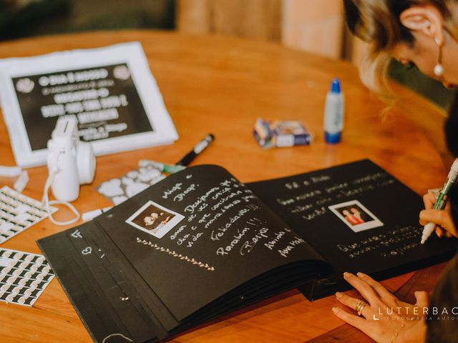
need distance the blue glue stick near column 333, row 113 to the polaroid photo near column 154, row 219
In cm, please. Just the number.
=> 38.9
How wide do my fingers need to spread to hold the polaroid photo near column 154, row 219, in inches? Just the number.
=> 1.7
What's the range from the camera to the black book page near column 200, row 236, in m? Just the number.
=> 1.042
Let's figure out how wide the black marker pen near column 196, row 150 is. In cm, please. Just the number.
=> 1.3
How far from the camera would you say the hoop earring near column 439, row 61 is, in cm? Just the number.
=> 100.3
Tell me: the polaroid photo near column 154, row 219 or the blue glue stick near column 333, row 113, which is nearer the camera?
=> polaroid photo
